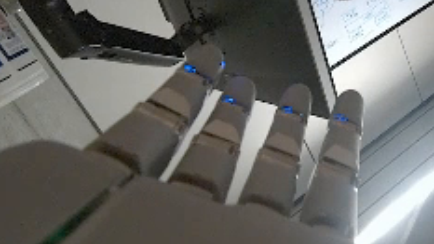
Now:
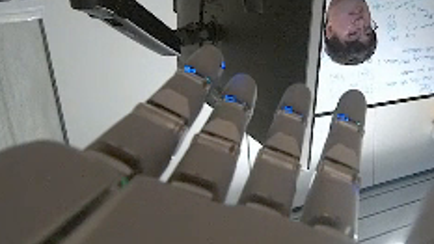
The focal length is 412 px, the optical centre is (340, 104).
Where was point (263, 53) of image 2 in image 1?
[257, 22]
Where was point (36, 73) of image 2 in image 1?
[81, 131]
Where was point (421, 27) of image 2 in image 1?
out of view
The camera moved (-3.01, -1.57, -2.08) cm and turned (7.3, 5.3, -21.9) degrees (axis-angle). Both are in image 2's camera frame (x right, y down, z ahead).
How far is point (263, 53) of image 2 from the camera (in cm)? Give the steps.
Same point in image 1: (257, 22)
Lens distortion: small, but non-square pixels can throw off triangulation
Depth ≈ 78.4 cm
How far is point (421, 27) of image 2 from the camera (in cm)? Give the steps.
Same point in image 1: out of view, so can't triangulate
Depth ≈ 261.9 cm
